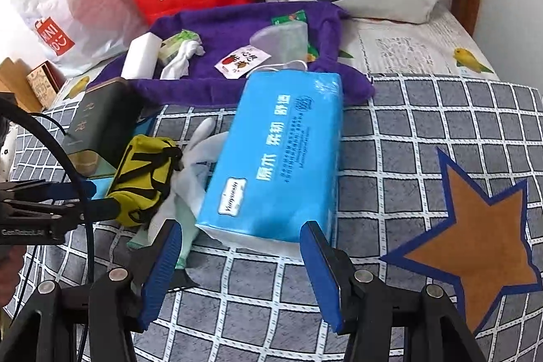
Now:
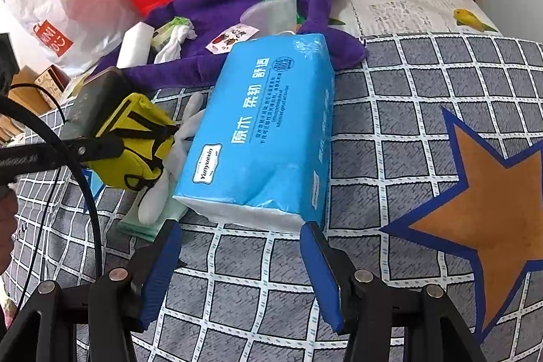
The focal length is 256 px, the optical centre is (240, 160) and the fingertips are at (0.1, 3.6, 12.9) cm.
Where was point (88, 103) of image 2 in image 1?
[94, 115]
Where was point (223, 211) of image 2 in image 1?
[242, 240]
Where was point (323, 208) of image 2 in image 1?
[330, 238]
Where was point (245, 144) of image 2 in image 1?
[270, 182]
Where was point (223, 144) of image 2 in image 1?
[248, 179]
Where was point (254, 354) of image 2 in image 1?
out of view
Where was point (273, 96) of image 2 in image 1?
[295, 136]
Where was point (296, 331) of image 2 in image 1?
[307, 346]
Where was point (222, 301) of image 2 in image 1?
[235, 319]
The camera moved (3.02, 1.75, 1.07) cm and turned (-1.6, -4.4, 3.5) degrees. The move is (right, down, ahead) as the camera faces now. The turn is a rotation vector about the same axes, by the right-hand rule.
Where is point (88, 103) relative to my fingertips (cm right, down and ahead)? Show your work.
In image 1: (94, 115)
Lens distortion: too large to triangulate
Estimated depth: about 27.6 cm
Right of the camera: about -19.2 cm
Down from the camera: about -7.2 cm
Offset = (right, down, depth) - fingertips = (-19.2, -7.2, 27.6) - (0.1, 3.6, 12.9) = (-19.3, -10.8, 14.7) cm
Would closing now pinch that exact spot? no
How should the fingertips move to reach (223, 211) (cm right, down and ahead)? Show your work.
In image 1: (242, 240)
Lens distortion: small
Without the rotation = (242, 240) rotated by (1.6, 4.4, -3.5) degrees = (266, 232)
Shift in x = 266 - 223 = 43 px
Pixels from centre = 266 - 240 = 26 px
Depth = (focal length * move right - pixels from centre * move ahead) / shift = (256 * 3.02 - 26 * 1.07) / 43 = (773.12 - 27.82) / 43 = 745.3 / 43 = 17.3 cm
Right of the camera = (x - centre x) * depth / focal length = (223 - 240) * 17.3 / 256 = -1.1 cm
Down from the camera = (y - centre y) * depth / focal length = (211 - 160) * 17.3 / 256 = 3.4 cm
Offset = (right, down, depth) - fingertips = (-1.1, 3.4, 17.3) - (0.1, 3.6, 12.9) = (-1.2, -0.2, 4.4) cm
Would closing now pinch that exact spot? no
